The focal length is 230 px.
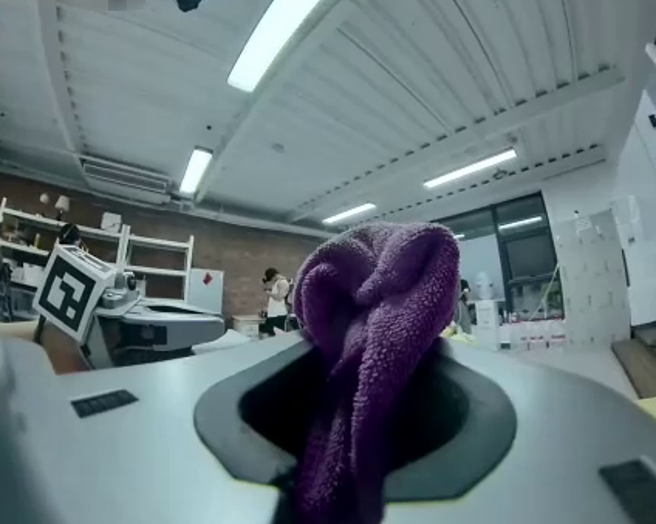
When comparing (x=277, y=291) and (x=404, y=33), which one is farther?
(x=277, y=291)

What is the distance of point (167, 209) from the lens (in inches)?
143.70

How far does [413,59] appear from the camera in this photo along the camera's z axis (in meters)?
1.31

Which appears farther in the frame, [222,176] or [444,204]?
[444,204]

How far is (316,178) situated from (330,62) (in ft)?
6.73

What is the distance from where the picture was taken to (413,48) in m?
1.21

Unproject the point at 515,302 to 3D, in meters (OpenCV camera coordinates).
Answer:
(3.225, 0.844, 3.392)

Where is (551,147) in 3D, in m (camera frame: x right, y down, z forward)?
(3.182, -1.502, 2.182)

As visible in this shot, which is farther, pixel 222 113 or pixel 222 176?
pixel 222 176

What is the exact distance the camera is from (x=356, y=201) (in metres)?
4.30

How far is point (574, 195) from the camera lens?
2374 mm

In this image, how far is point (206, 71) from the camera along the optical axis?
4.739 feet

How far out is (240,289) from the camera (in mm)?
4535

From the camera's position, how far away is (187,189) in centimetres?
284.9

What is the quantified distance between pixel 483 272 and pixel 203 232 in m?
4.98

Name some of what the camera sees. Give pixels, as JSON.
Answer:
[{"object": "cloth", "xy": [364, 360]}]

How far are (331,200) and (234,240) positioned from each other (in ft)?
6.87

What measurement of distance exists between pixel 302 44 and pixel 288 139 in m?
1.44
